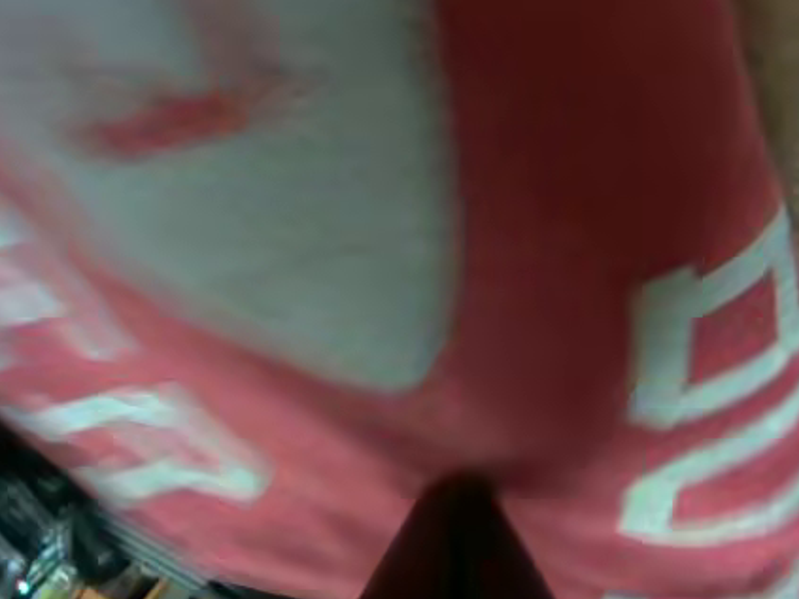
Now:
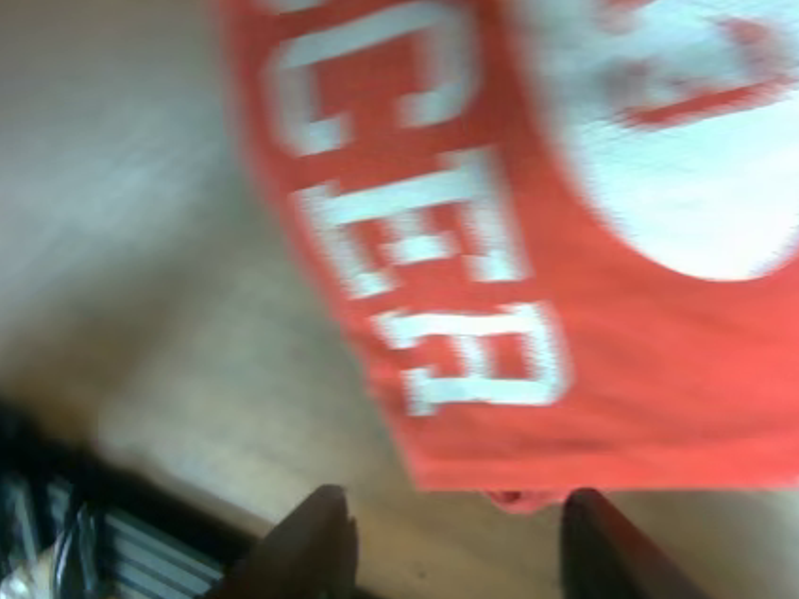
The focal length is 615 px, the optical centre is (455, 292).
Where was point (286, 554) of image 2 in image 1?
on the gripper
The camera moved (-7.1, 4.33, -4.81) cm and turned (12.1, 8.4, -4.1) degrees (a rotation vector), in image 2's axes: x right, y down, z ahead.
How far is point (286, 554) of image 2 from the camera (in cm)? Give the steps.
Match in image 1: it moves with the camera, so can't triangulate
Depth by eye ≈ 6.9 cm
